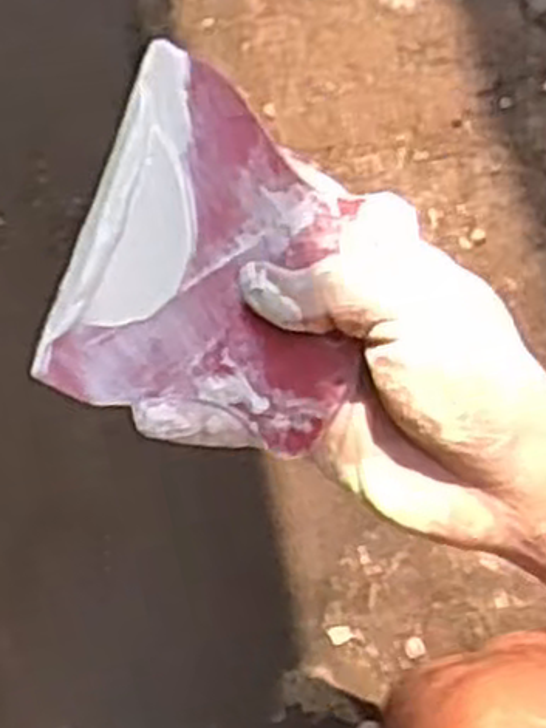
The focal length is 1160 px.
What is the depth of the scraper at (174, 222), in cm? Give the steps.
Edges: (206, 63), (80, 403)
Real span ≈ 12.9 cm
Span in the image = √((206 − 80)² + (403 − 63)²) = 363 px
Distance = focal length × real span ÷ span in the image = 1160 × 12.9 ÷ 363 = 41.2 cm
